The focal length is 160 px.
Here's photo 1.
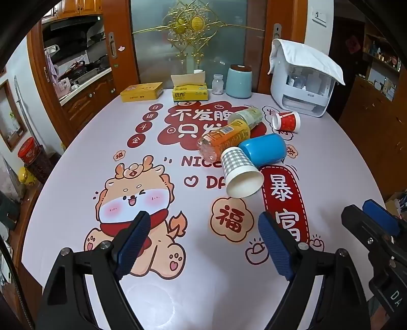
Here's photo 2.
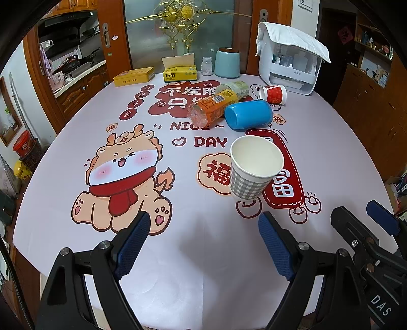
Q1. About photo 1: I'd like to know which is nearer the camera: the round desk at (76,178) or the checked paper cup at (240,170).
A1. checked paper cup

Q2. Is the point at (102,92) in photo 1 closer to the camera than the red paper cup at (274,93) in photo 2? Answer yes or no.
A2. No

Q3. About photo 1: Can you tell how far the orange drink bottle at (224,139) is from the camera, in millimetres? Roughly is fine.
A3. 323

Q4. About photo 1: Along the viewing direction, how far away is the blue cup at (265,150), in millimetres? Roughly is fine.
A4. 313

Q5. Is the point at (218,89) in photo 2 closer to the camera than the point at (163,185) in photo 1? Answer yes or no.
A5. No

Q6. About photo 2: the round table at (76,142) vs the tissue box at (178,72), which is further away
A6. tissue box

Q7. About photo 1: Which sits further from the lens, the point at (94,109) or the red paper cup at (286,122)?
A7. point at (94,109)

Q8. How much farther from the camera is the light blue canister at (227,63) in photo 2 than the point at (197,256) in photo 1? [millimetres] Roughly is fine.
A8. 298

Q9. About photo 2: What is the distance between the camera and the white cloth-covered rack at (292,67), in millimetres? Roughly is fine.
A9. 447

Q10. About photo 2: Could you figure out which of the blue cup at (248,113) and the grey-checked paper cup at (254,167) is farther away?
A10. blue cup

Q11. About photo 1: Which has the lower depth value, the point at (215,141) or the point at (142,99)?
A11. point at (215,141)

